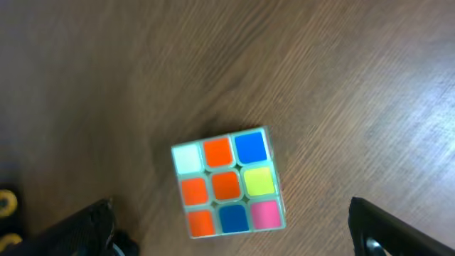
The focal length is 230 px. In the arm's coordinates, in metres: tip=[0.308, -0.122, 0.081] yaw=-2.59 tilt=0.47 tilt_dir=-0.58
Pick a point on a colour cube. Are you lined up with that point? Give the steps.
Colour cube: pixel (228, 180)
Going straight down, the gripper lands at: (238, 190)
Gap right in the picture ≈ -0.005 m
Gap up in the picture ≈ 0.005 m
Picture right, in the arm's axes = (cos(yaw), sin(yaw)) = (cos(-2.59), sin(-2.59)) = (-0.852, -0.524)
Picture up, in the arm's axes = (-sin(yaw), cos(yaw)) = (0.524, -0.852)
Move = gap right * picture right + gap up * picture up = -0.005 * (-0.852, -0.524) + 0.005 * (0.524, -0.852) = (0.007, -0.002) m
Goal = tip + move = (0.308, -0.122) + (0.007, -0.002) = (0.315, -0.124) m
Distance to move = sqrt(0.007^2 + (-0.002)^2) = 0.007 m
Lined up (within 0.02 m)? 0.007 < 0.02, so yes
